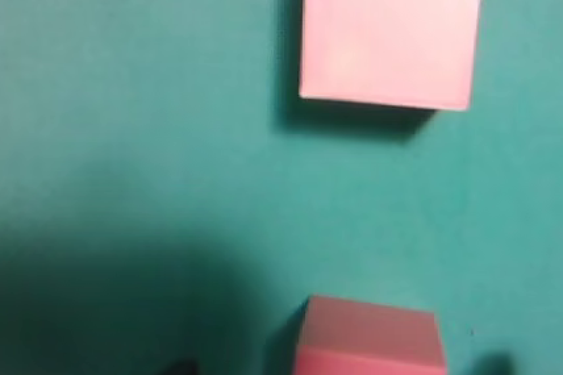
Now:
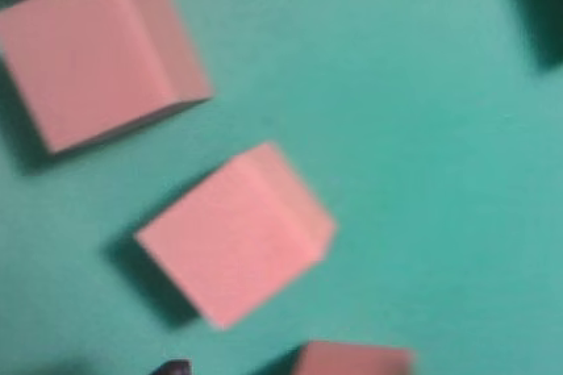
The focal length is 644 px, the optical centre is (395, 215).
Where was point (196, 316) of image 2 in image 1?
out of view
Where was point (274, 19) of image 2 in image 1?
out of view
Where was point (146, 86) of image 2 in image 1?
out of view
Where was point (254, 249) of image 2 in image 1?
out of view
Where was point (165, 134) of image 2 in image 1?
out of view
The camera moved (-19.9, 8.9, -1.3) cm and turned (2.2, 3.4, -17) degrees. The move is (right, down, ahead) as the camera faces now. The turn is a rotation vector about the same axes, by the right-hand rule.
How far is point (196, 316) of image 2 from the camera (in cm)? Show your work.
Same point in image 1: out of view, so can't triangulate
Depth by eye ≈ 18.5 cm
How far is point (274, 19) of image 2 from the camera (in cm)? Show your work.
Same point in image 1: out of view, so can't triangulate
Depth by eye ≈ 16.6 cm
